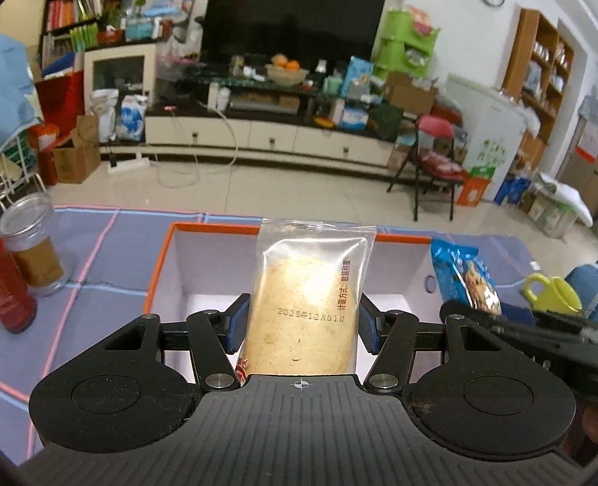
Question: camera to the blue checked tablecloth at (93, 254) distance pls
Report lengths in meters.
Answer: 0.302

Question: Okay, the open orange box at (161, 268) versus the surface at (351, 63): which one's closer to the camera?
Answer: open orange box at (161, 268)

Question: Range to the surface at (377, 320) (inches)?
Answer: 4.2

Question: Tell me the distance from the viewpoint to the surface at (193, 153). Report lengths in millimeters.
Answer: 1311

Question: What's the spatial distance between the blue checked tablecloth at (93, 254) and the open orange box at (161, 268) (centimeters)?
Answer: 20.9

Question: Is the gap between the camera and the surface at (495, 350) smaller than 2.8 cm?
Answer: No

